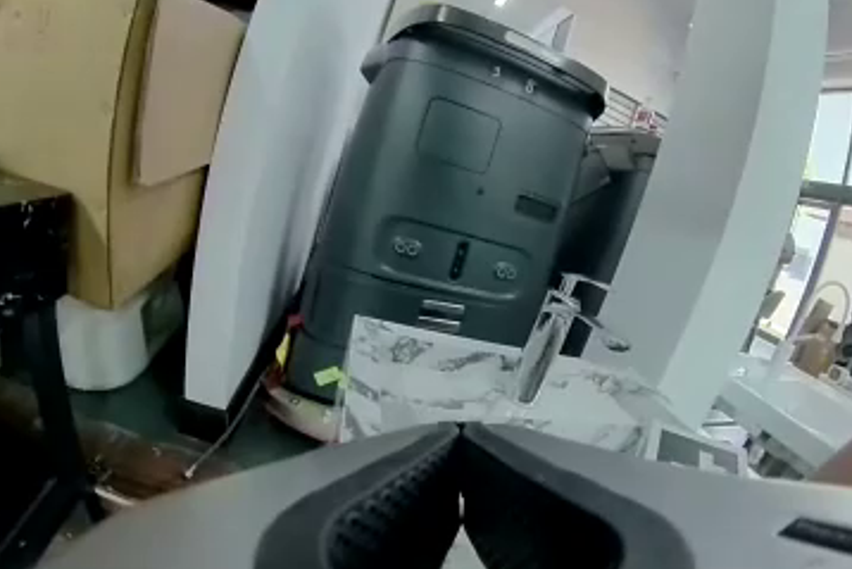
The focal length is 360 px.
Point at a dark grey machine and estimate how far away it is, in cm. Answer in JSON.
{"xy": [460, 167], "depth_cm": 71.9}
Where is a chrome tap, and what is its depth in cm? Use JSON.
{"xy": [560, 308], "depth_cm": 40.3}
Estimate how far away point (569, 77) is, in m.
0.70
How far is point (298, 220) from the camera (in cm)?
105.0
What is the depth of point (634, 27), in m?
3.90
